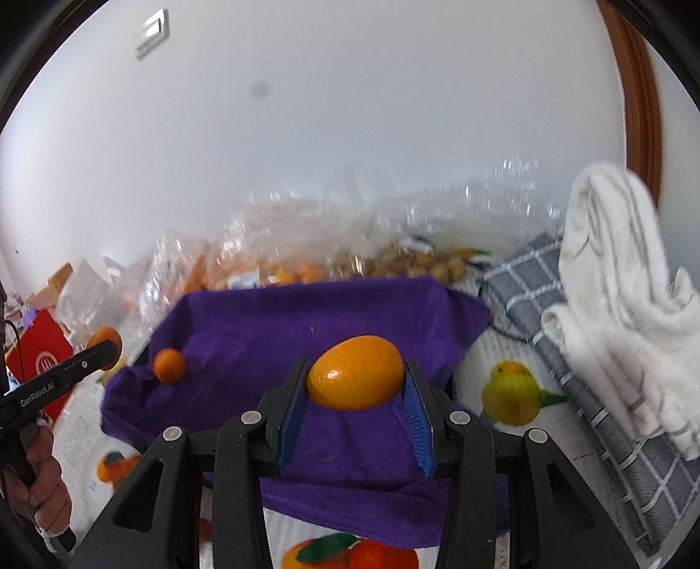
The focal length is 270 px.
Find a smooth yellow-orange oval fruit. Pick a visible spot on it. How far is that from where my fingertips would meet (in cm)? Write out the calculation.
Where the fingertips would meet: pixel (357, 372), depth ≈ 12.9 cm
Smooth yellow-orange oval fruit: pixel (358, 374), depth ≈ 10.1 cm
Forward = object depth - fingertip depth = 10.1 - 12.9 = -2.8 cm
Right of the fingertips ≈ 0.0 cm
Down from the fingertips ≈ -0.7 cm
Distance = sqrt(forward^2 + right^2 + down^2) = sqrt((-2.8)^2 + 0.0^2 + (-0.7)^2) = 2.9 cm
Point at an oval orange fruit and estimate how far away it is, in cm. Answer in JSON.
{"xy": [169, 364], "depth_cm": 22.7}
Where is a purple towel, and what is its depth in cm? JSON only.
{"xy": [353, 477], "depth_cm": 14.8}
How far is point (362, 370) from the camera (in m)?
0.102
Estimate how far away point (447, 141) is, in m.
0.293
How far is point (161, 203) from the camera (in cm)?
38.8
